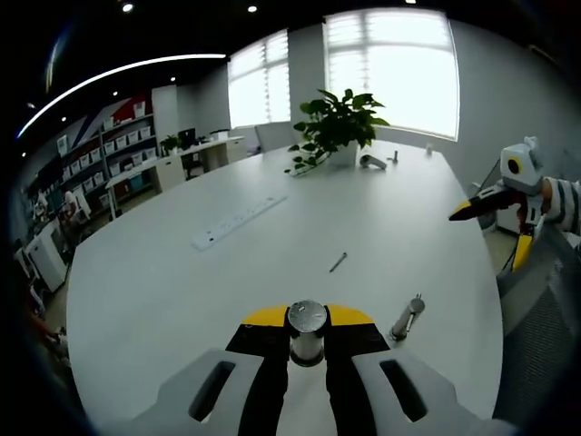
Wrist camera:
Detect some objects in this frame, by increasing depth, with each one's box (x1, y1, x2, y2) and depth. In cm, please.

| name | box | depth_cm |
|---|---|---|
| white power strip | [193, 195, 287, 251] | 38.6 |
| green potted plant | [285, 89, 389, 174] | 73.3 |
| green potted plant | [161, 135, 182, 155] | 230.7 |

